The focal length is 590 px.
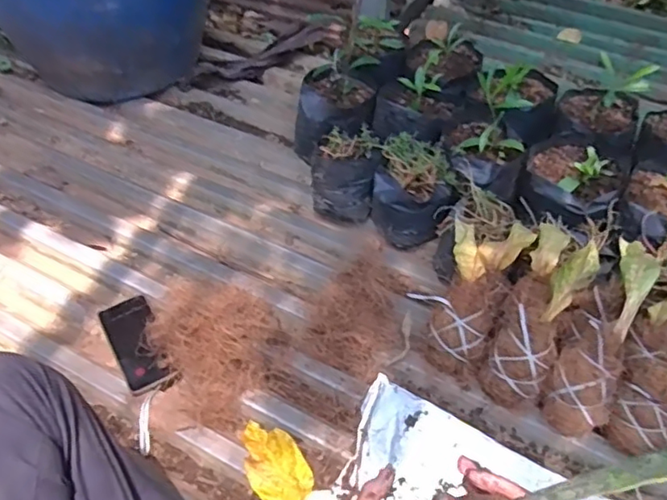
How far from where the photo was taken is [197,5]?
1295 mm

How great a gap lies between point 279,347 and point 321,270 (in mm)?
164

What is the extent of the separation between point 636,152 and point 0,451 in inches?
37.58

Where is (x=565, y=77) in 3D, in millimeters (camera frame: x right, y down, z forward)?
(527, -392, 1335)

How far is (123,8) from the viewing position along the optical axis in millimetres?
1112

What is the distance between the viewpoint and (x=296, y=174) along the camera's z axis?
1.160 meters

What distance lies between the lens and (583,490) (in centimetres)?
39.1

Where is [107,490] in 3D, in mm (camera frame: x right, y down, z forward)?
(-186, 198, 485)

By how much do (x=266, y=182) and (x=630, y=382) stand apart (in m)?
0.698

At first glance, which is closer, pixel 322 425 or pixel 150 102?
pixel 322 425

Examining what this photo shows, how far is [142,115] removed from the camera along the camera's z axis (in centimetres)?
127.4

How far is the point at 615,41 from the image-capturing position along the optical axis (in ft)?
4.785

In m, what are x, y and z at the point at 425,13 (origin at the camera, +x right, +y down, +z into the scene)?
(0.236, -0.606, 1.508)

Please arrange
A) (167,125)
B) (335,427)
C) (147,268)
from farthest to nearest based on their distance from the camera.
(167,125) → (147,268) → (335,427)

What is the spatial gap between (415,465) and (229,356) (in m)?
0.289

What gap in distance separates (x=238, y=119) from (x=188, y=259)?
16.24 inches

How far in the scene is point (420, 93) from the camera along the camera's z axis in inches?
42.26

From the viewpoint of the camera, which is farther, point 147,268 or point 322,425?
point 147,268

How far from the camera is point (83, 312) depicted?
91.3 cm

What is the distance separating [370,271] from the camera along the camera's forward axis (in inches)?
35.35

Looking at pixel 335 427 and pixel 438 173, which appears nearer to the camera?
pixel 335 427

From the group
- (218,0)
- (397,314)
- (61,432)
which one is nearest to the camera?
(61,432)

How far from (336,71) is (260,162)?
9.69 inches
